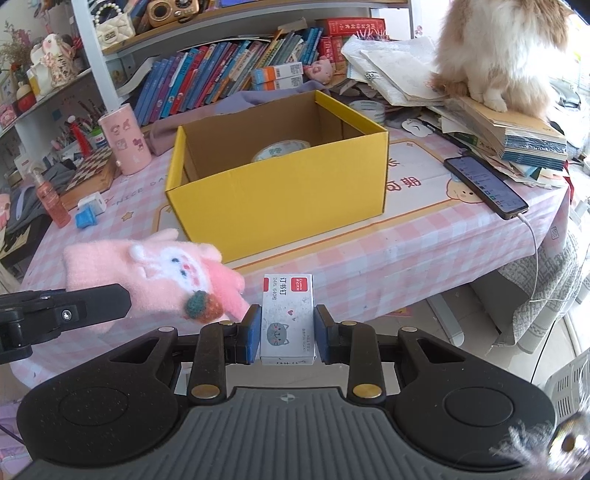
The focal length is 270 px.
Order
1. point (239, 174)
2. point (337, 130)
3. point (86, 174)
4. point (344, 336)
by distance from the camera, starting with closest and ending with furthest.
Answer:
point (344, 336) < point (239, 174) < point (337, 130) < point (86, 174)

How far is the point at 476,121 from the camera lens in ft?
1.273

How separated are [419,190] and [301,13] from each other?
0.785 m

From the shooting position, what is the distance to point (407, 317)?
3.312 ft

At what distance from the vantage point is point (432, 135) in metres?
0.491

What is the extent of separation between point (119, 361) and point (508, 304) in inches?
42.62

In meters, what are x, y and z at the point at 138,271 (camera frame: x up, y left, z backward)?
(-0.014, 0.085, -0.142)

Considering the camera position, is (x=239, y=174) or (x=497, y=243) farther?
(x=497, y=243)

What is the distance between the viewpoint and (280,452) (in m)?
0.039

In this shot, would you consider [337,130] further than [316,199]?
Yes

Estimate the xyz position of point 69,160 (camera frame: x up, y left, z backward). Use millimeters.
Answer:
(281, 710, -666)

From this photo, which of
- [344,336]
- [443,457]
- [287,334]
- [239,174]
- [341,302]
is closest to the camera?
[443,457]

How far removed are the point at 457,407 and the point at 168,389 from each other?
0.215 ft

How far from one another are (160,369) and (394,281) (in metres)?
0.343

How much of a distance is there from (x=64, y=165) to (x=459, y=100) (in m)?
1.063

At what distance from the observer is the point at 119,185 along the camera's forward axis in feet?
1.794

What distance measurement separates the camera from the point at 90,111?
0.718 m

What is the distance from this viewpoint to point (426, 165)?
0.414 meters

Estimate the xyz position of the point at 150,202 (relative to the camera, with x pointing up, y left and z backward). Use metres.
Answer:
(0.081, 0.251, -0.462)

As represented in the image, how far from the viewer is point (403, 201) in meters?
0.357

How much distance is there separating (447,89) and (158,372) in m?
0.655

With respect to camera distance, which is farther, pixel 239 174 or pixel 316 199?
pixel 316 199

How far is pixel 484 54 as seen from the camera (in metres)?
0.286
